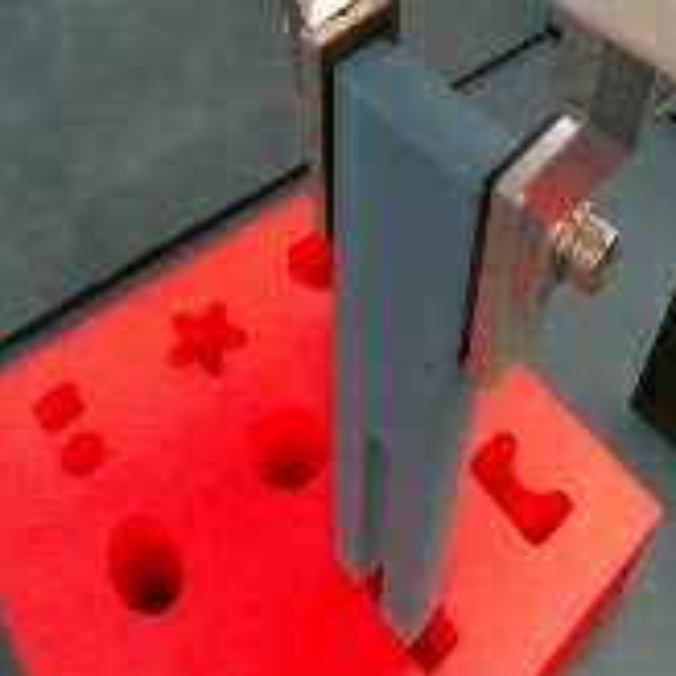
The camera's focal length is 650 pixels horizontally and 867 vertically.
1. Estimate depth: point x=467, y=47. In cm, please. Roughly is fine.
56 centimeters
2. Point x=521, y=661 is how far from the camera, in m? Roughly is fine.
0.23 meters
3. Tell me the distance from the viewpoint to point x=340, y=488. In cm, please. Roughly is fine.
21 centimeters
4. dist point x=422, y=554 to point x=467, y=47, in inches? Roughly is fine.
18 inches
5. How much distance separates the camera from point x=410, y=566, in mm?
192 millimeters
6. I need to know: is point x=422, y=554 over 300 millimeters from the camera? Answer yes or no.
no
